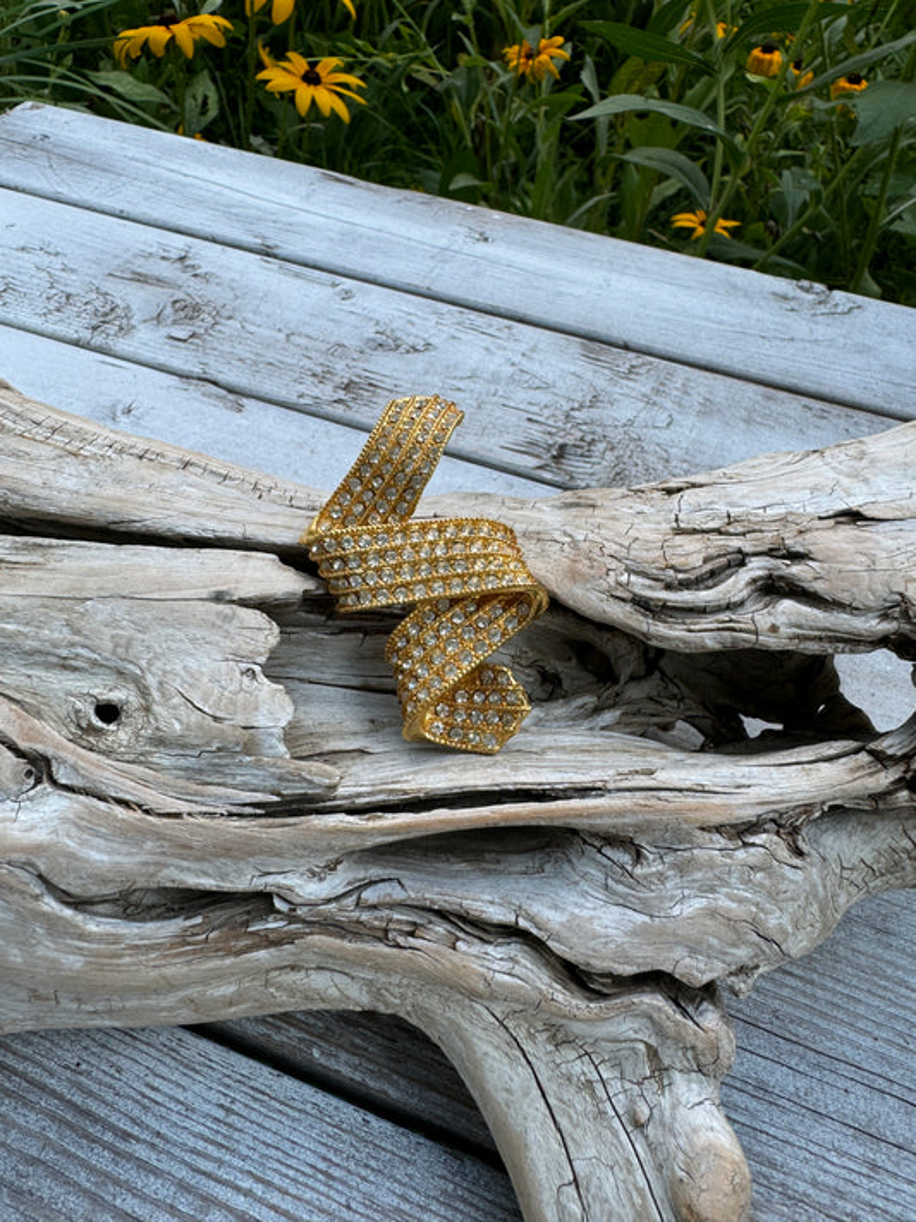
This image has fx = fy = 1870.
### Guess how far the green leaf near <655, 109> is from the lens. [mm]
1011 millimetres

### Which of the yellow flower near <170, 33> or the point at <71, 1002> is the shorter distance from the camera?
The point at <71, 1002>

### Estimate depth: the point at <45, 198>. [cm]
110.9 centimetres

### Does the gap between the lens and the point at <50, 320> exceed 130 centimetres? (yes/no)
No

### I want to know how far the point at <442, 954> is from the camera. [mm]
718 millimetres

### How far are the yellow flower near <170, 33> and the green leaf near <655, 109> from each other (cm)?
36.4 centimetres

